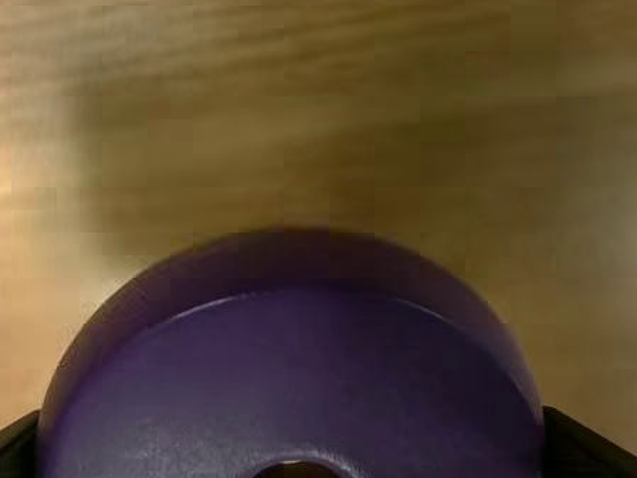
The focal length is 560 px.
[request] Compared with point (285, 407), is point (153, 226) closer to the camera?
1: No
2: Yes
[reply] 1: No
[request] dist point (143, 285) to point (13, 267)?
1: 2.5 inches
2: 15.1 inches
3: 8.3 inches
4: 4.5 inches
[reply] 1: 2.5 inches
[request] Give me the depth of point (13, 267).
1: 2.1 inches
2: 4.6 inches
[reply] 2: 4.6 inches
